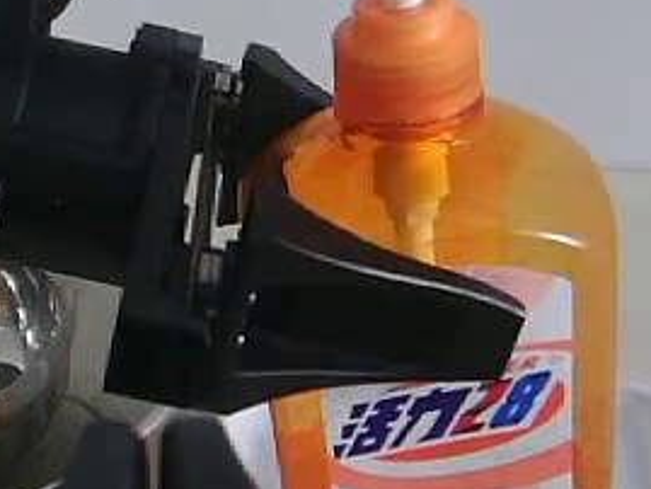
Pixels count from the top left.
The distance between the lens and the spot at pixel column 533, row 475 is 12 inches.
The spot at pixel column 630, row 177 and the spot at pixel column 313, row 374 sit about 19 inches from each other.
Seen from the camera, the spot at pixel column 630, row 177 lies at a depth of 28 inches.
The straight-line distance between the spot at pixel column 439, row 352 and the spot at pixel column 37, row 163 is 4 inches.
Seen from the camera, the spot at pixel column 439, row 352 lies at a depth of 10 inches.
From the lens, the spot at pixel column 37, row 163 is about 11 inches away.
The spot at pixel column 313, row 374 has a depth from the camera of 10 inches.
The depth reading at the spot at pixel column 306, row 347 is 10 inches.
